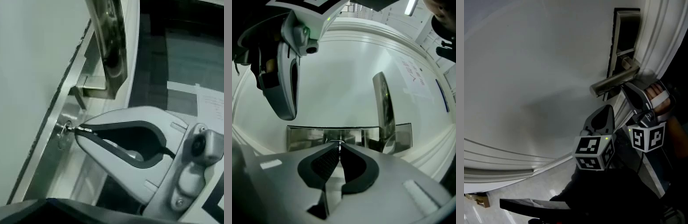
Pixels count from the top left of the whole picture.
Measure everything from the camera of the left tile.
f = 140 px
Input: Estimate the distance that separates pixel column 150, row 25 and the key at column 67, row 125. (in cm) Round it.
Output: 108 cm
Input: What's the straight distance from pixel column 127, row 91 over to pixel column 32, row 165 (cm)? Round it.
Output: 29 cm
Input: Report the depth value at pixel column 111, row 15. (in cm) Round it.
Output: 10 cm
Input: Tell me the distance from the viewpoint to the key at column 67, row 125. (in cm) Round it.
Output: 17 cm
